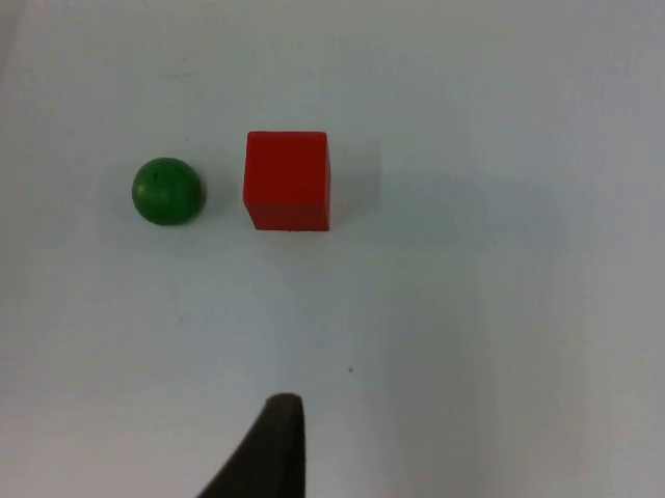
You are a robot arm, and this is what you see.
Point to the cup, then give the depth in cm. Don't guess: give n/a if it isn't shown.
n/a
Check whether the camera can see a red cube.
Yes.
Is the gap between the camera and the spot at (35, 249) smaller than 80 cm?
Yes.
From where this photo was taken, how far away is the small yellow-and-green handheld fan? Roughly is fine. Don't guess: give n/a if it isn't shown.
n/a
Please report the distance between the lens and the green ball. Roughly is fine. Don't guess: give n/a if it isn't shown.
It's about 39 cm away.
